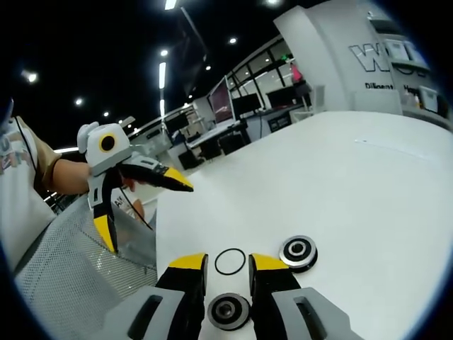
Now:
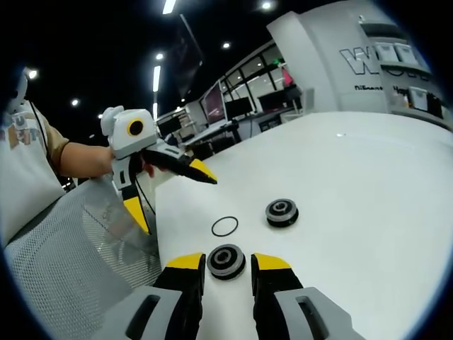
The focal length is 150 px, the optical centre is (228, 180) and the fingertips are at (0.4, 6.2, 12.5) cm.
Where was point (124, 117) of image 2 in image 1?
[96, 133]
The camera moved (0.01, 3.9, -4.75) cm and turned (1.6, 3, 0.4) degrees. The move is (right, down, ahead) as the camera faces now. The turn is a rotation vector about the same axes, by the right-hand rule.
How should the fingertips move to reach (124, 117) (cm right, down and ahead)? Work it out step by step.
Same point in image 1: (96, 133)
Lens distortion: too large to triangulate
Depth ≈ 15.7 cm
Right of the camera ≈ -14.2 cm
Down from the camera ≈ -8.7 cm
Offset = (right, down, depth) - fingertips = (-14.2, -8.7, 15.7) - (0.4, 6.2, 12.5) = (-14.6, -14.9, 3.2) cm
Is that point where the fingertips would close? no
